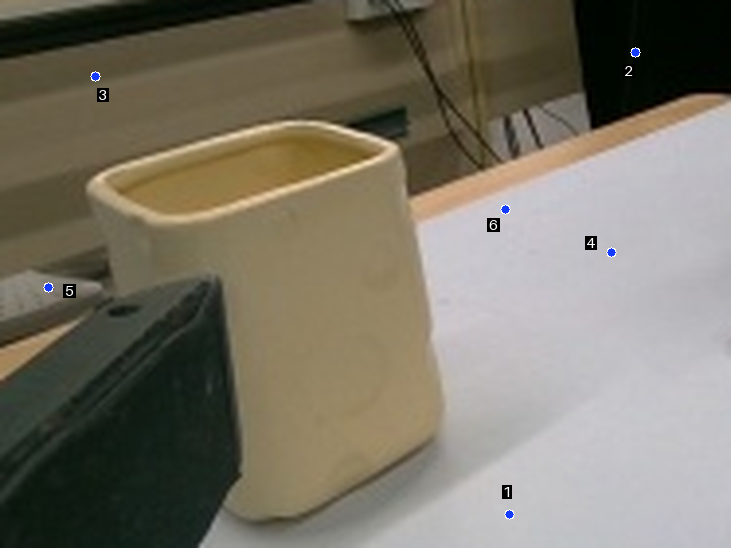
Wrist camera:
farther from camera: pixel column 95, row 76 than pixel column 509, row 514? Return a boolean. True
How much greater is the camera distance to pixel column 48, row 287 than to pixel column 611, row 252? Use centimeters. 153.9
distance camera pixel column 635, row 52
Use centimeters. 156.7
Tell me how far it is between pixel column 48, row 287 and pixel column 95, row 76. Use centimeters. 66.0
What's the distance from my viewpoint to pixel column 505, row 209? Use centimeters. 51.8
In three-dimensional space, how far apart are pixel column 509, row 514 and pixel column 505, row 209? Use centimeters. 27.7
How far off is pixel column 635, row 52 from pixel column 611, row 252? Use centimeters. 127.1
